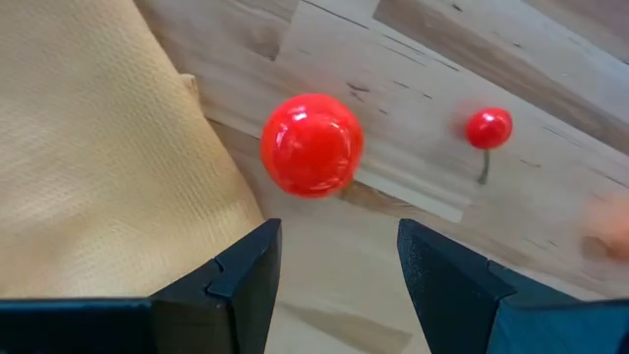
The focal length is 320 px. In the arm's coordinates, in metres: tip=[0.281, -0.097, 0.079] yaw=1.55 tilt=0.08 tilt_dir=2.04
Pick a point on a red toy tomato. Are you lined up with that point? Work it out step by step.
Red toy tomato: pixel (312, 145)
Going straight down, the gripper lands at: (330, 187)
Gap right in the image ≈ -0.008 m
Gap up in the image ≈ 0.021 m
Image right, in the arm's axes = (cos(yaw), sin(yaw)) = (cos(1.55), sin(1.55)) = (0.021, 1.000)
Image up, in the arm's axes = (-sin(yaw), cos(yaw)) = (-1.000, 0.021)
Move = gap right * image right + gap up * image up = -0.008 * (0.021, 1.000) + 0.021 * (-1.000, 0.021) = (-0.021, -0.008) m
New position = tip + move = (0.281, -0.097) + (-0.021, -0.008) = (0.260, -0.105) m
Distance to move = sqrt((-0.021)^2 + (-0.008)^2) = 0.022 m
Lined up (within 0.02 m)? 0.022 >= 0.02, so no
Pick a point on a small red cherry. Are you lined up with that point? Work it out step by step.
Small red cherry: pixel (488, 128)
Going straight down, the gripper lands at: (330, 187)
Gap right in the image ≈ 0.093 m
Gap up in the image ≈ 0.025 m
Image right, in the arm's axes = (cos(yaw), sin(yaw)) = (cos(1.55), sin(1.55)) = (0.021, 1.000)
Image up, in the arm's axes = (-sin(yaw), cos(yaw)) = (-1.000, 0.021)
Move = gap right * image right + gap up * image up = 0.093 * (0.021, 1.000) + 0.025 * (-1.000, 0.021) = (-0.023, 0.094) m
New position = tip + move = (0.281, -0.097) + (-0.023, 0.094) = (0.258, -0.003) m
Distance to move = sqrt((-0.023)^2 + 0.094^2) = 0.097 m
Lined up (within 0.02 m)? 0.097 >= 0.02, so no
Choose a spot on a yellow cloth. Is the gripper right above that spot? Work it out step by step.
Yellow cloth: pixel (88, 147)
Going straight down, the gripper lands at: (330, 187)
Gap right in the image ≈ -0.127 m
Gap up in the image ≈ 0.017 m
Image right, in the arm's axes = (cos(yaw), sin(yaw)) = (cos(1.55), sin(1.55)) = (0.021, 1.000)
Image up, in the arm's axes = (-sin(yaw), cos(yaw)) = (-1.000, 0.021)
Move = gap right * image right + gap up * image up = -0.127 * (0.021, 1.000) + 0.017 * (-1.000, 0.021) = (-0.020, -0.127) m
New position = tip + move = (0.281, -0.097) + (-0.020, -0.127) = (0.261, -0.224) m
Distance to move = sqrt((-0.020)^2 + (-0.127)^2) = 0.129 m
Lined up (within 0.02 m)? 0.129 >= 0.02, so no
